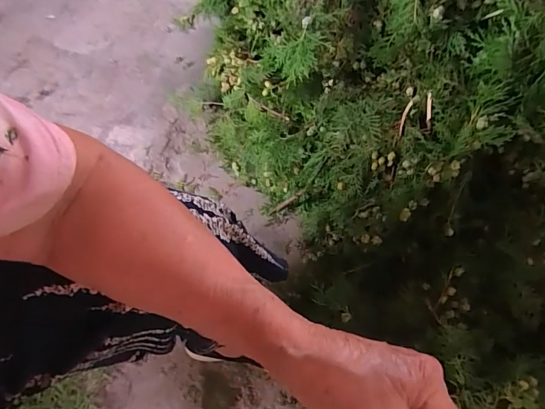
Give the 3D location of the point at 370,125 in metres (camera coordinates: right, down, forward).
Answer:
(0.150, -0.117, 0.610)

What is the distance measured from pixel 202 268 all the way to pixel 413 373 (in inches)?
5.61

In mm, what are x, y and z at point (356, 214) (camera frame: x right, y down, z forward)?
(147, 19, 683)

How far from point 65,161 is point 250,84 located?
0.517 metres

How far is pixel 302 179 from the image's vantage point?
69.8 cm

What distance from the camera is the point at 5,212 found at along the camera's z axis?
9.44 inches

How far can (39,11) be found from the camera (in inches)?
41.66

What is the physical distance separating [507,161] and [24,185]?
0.614 meters

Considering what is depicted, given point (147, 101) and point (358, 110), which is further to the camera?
point (147, 101)

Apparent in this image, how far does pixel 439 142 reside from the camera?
592 millimetres

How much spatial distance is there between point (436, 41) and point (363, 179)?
23.2 cm

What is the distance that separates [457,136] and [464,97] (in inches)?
2.45

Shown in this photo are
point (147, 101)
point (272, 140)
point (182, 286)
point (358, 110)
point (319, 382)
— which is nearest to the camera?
point (319, 382)

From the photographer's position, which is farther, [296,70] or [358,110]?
[358,110]

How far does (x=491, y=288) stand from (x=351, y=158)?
284 mm

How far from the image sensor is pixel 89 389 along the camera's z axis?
2.189 feet

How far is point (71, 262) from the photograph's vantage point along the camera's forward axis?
276 mm

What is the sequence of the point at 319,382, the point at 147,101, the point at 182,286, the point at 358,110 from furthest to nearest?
the point at 147,101 > the point at 358,110 > the point at 182,286 > the point at 319,382

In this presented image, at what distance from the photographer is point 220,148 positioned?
0.812m

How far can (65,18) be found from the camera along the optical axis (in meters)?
1.052

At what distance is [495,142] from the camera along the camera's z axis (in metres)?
0.514

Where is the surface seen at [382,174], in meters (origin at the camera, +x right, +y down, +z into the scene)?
(0.179, -0.047, 0.641)

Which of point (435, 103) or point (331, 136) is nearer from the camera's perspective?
point (435, 103)
